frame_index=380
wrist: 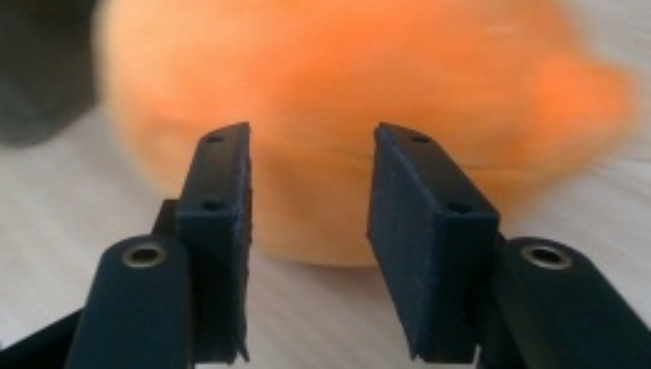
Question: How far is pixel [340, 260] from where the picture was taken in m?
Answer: 0.181

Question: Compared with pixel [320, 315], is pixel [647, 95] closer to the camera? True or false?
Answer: false

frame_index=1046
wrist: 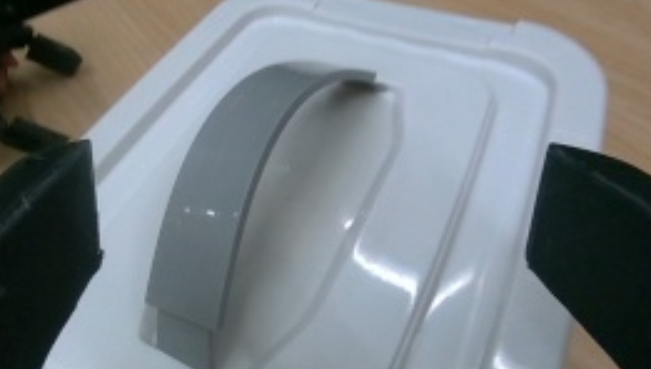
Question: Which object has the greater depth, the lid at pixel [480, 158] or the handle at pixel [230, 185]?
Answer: lid

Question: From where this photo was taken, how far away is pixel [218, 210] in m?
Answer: 0.137

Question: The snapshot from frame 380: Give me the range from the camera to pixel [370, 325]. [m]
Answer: 0.187

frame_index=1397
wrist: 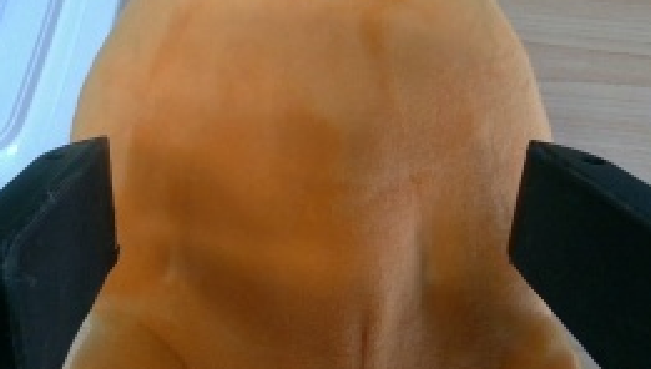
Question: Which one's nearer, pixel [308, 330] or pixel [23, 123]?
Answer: pixel [308, 330]

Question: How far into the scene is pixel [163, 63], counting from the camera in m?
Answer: 0.096

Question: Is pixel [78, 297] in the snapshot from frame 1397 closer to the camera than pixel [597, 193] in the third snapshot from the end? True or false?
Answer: true

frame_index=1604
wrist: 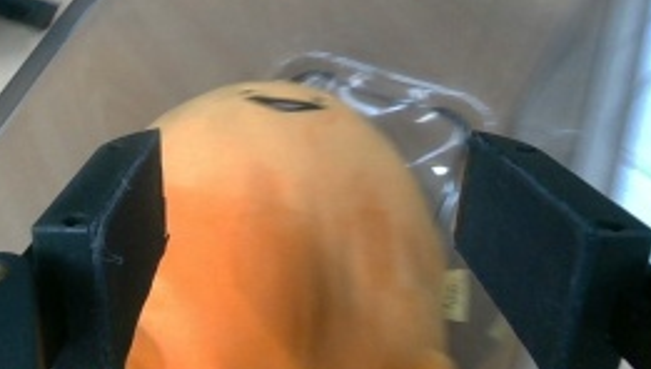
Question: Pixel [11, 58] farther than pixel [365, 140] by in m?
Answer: 0.134

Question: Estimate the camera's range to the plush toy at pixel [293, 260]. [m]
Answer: 0.144

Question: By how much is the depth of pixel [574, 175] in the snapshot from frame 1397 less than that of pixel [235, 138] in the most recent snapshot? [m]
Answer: 0.078

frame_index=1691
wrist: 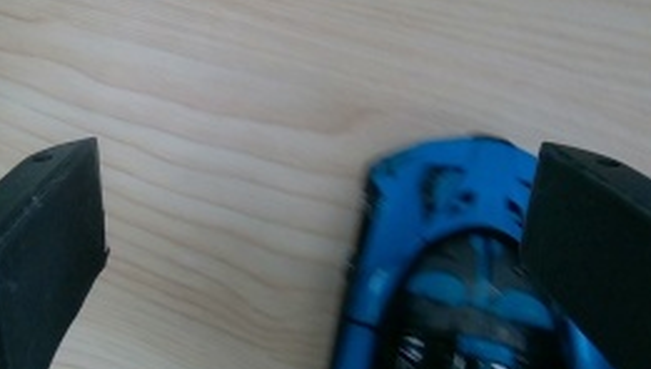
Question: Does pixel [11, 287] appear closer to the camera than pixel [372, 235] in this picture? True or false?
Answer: true

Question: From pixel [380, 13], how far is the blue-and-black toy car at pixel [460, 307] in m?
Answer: 0.111

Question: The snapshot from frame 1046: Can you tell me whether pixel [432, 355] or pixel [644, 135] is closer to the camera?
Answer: pixel [432, 355]

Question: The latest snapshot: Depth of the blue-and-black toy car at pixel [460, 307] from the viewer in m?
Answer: 0.136

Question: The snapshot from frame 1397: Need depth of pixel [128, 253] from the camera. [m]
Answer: 0.098

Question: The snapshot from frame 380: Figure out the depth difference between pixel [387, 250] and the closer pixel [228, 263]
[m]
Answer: 0.025

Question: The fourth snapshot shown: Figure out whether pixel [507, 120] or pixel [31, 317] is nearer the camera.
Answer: pixel [31, 317]

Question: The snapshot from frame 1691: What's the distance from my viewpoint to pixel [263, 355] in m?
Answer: 0.158

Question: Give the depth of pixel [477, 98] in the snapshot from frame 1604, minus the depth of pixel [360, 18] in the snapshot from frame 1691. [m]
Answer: 0.096

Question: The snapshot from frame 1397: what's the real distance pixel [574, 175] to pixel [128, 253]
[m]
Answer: 0.076

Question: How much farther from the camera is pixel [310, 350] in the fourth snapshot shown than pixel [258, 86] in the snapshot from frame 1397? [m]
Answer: 0.047

